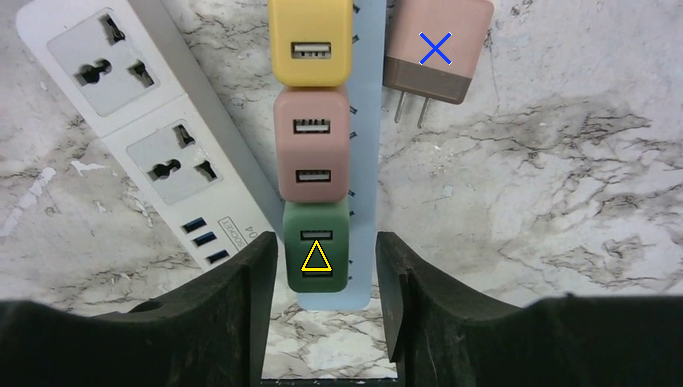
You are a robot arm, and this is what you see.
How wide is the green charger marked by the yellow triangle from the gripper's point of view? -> About 1.0 inches.
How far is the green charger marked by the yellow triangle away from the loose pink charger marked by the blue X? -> roughly 4.0 inches
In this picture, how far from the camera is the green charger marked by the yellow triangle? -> About 5.5 inches.
